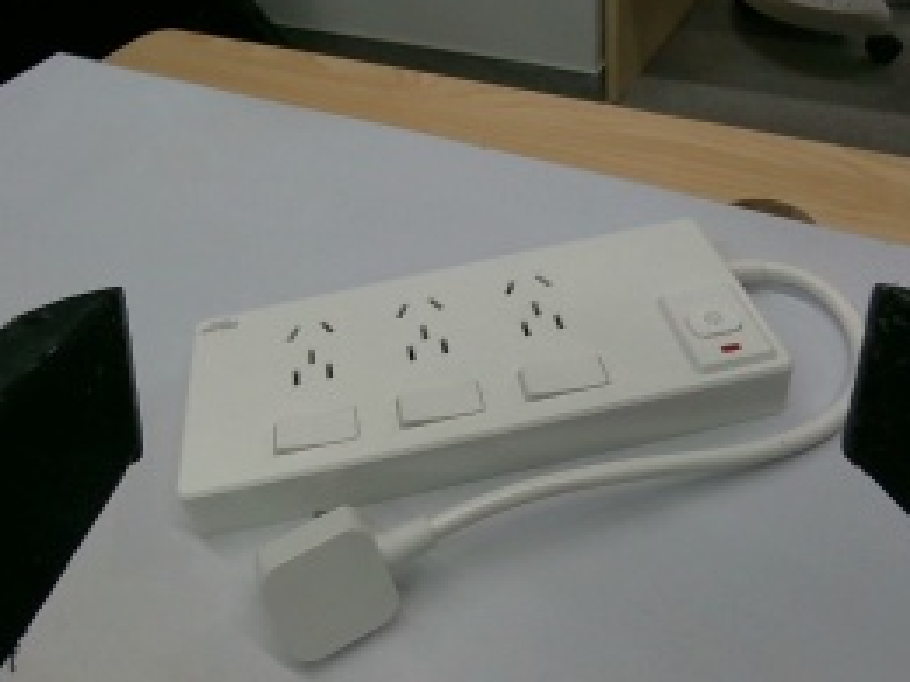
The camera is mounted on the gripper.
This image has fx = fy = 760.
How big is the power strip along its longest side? 21.0 cm.
